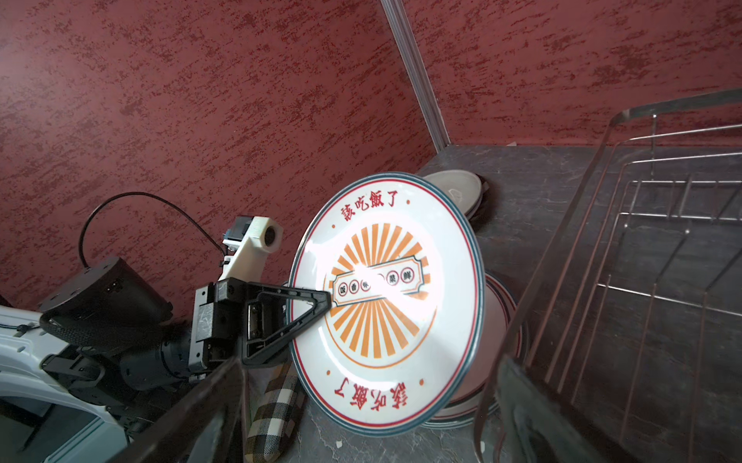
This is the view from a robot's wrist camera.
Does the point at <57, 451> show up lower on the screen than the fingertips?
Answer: Yes.
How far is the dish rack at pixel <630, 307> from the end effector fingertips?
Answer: 317 mm.
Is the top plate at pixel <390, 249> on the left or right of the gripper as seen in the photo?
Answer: Right.
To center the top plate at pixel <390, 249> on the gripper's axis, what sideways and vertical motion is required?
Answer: Right 21 mm, down 23 mm.
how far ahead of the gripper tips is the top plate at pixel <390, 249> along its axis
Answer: 116 mm.
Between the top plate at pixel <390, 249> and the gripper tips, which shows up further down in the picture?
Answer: The gripper tips.
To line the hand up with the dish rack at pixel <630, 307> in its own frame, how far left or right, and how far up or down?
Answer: Right 269 mm, down 100 mm.
